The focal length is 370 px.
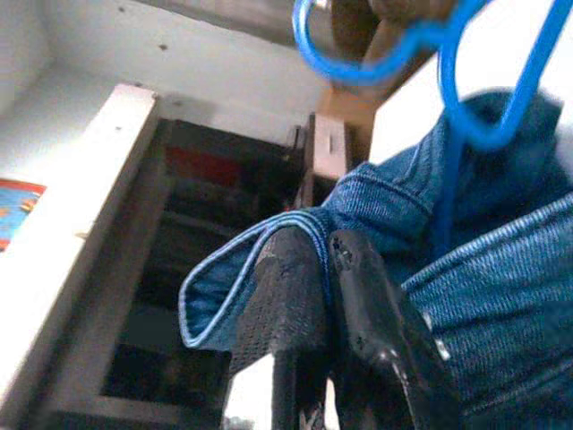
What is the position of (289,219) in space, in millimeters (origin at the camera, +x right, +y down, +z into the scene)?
(0, 1, 95)

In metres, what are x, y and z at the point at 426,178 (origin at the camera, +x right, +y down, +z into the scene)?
(0.053, -0.015, 0.142)

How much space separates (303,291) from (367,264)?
0.016 meters

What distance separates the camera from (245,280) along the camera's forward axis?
0.334ft

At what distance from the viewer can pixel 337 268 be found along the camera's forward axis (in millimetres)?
76

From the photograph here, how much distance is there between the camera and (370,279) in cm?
6.9

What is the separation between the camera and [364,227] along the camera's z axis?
4.79 inches

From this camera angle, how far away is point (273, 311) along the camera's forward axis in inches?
2.40

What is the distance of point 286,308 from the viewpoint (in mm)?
61

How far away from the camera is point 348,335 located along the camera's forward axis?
61mm

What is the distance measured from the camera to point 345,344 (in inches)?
2.41

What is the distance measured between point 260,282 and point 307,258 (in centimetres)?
1.1

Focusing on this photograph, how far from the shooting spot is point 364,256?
7.5 cm

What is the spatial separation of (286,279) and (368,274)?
0.62 inches

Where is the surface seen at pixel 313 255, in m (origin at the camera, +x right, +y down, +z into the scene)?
(0.005, 0.008, 0.079)
